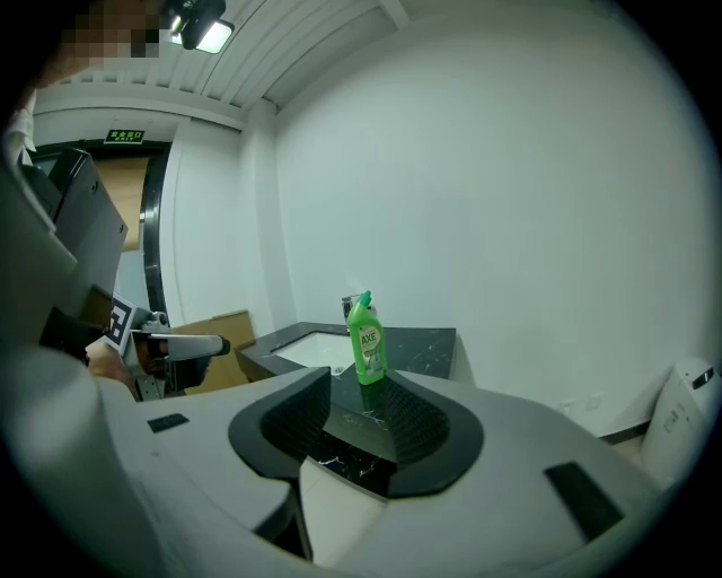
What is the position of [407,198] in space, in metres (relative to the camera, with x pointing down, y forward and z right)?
(-0.373, 0.661, 0.201)

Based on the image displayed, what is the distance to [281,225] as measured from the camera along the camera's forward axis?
1115 millimetres

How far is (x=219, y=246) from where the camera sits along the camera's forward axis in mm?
1010

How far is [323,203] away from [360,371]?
871mm

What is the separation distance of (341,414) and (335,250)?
75.3 cm

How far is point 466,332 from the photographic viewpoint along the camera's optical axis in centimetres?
62.0

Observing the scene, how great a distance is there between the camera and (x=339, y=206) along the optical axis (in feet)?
2.776

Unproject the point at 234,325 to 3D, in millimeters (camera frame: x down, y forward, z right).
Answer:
(284, 1039, -904)

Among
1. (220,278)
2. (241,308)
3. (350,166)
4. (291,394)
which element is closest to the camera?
(291,394)

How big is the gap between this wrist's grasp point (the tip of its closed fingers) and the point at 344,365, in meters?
0.471

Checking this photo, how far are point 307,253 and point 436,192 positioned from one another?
2.541 feet

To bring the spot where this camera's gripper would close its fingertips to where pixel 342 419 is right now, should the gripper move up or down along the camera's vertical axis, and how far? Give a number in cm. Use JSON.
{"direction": "down", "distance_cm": 26.1}

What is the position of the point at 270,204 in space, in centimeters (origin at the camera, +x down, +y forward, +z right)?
(-56.8, 104.2, -63.1)

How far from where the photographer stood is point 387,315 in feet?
2.635

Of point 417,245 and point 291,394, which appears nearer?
point 291,394

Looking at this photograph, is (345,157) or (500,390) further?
(345,157)

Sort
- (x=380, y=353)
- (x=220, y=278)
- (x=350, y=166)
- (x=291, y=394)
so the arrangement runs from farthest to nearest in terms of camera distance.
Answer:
1. (x=220, y=278)
2. (x=350, y=166)
3. (x=380, y=353)
4. (x=291, y=394)

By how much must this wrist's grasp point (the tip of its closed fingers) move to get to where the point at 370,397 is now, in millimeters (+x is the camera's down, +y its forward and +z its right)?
(203, 242, 30)

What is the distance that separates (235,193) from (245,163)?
0.844ft

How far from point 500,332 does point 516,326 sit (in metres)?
0.066

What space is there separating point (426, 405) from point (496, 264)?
26.49 inches

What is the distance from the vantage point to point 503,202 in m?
0.471

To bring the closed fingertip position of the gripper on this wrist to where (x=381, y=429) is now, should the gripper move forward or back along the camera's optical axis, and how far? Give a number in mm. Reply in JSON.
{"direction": "forward", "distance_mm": 171}

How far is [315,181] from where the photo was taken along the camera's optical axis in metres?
0.902

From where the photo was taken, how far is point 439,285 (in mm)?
656

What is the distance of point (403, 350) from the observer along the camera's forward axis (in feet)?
1.801

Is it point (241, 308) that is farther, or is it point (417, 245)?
point (241, 308)
